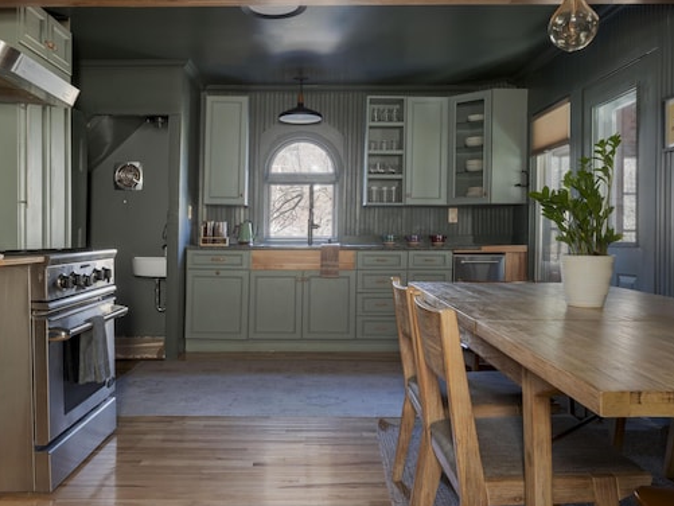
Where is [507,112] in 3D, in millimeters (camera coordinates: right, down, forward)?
(1575, -1302, 5086)

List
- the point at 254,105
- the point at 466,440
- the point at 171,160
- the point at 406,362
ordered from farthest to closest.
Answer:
the point at 254,105
the point at 171,160
the point at 406,362
the point at 466,440

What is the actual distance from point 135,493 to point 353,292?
310cm

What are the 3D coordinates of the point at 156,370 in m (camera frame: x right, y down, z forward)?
(-1.43, 0.93, 4.16)

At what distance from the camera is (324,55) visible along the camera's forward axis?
4.65 metres

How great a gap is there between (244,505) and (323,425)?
0.94m

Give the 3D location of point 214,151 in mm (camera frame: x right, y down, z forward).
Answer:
(-1182, -979, 5124)

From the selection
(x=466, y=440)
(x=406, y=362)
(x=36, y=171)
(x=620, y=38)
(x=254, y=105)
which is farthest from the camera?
(x=254, y=105)

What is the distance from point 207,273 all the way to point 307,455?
2.68 metres

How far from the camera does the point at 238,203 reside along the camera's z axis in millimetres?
5178

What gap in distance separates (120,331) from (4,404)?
3.01m

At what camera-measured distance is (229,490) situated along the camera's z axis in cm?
211

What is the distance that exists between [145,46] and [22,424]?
10.9 ft

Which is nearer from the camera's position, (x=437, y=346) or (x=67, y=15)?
(x=437, y=346)

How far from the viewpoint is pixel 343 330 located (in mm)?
4945

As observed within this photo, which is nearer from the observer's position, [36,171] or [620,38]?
[36,171]

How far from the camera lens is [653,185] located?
11.2 ft

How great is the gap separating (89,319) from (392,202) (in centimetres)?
358

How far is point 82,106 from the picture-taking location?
4648 mm

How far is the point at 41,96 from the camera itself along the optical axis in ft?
9.29

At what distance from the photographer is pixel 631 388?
0.86 m

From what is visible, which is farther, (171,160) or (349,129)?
(349,129)

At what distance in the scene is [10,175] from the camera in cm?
297
